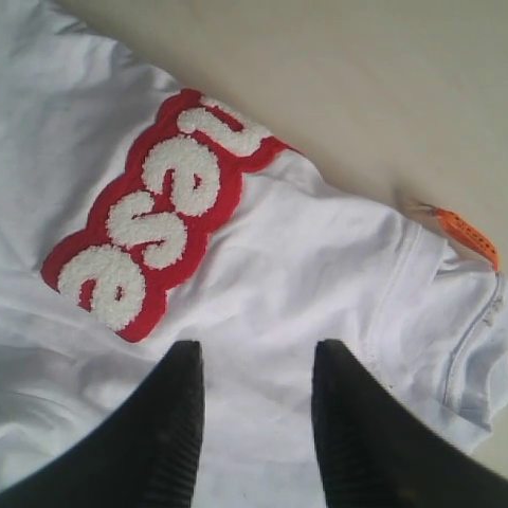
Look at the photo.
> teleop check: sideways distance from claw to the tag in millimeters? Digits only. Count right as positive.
128
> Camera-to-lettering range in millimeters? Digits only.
277
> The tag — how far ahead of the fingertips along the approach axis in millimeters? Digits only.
189
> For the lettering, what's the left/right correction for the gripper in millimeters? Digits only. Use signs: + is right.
-51
